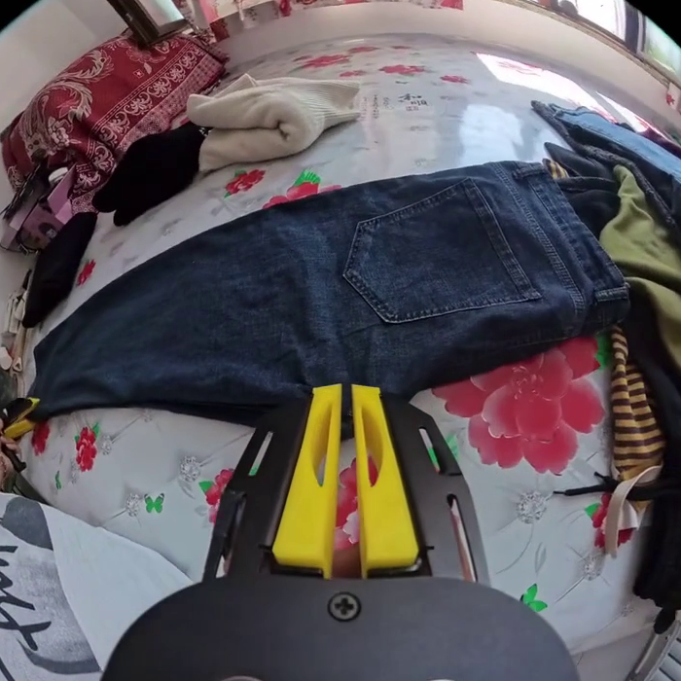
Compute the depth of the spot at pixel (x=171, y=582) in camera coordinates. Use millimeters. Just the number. 182
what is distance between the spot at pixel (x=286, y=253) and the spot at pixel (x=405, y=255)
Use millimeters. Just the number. 141
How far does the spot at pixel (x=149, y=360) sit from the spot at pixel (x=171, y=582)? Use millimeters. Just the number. 286
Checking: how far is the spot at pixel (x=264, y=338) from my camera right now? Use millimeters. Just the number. 288
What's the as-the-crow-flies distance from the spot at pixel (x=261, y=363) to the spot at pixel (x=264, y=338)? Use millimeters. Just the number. 29
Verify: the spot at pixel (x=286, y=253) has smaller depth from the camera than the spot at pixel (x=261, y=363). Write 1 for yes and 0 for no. 0
